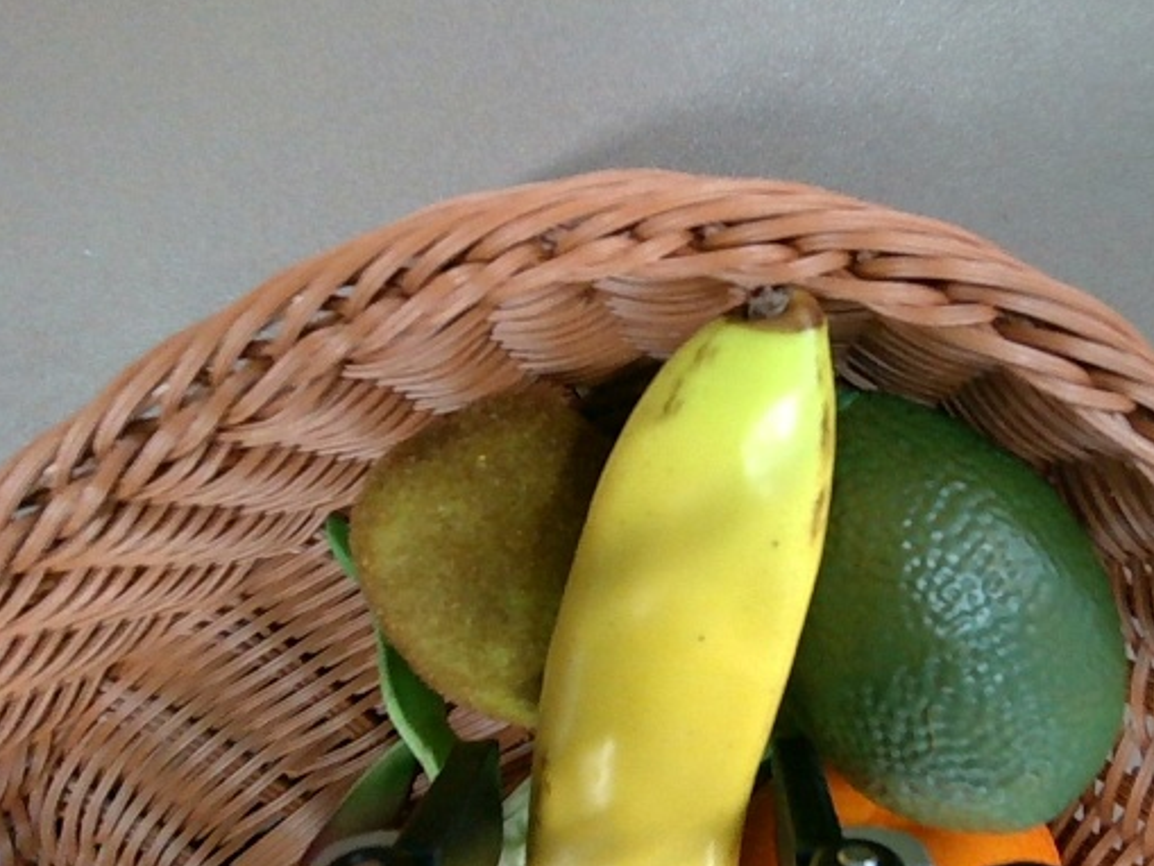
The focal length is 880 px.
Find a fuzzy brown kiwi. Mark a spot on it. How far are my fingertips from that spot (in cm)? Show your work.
Where the fingertips would meet: at (634, 781), depth ≈ 16.4 cm
Fuzzy brown kiwi: at (472, 549), depth ≈ 15.5 cm
Ahead = object depth − fingertip depth = 15.5 − 16.4 = -0.9 cm
Right of the fingertips ≈ -2.8 cm
Down from the fingertips ≈ -4.4 cm
Distance = √(ahead² + right² + down²) = √((-0.9)² + (-2.8)² + (-4.4)²) = 5.3 cm
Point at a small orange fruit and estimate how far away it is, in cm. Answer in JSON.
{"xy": [989, 846], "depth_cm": 16.9}
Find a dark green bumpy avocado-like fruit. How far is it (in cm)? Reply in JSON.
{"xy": [960, 617], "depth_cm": 14.4}
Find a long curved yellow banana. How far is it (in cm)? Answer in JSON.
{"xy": [688, 640], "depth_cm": 12.1}
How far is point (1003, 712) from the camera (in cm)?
14.6
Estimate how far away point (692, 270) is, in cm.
12.7
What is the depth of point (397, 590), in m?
0.16
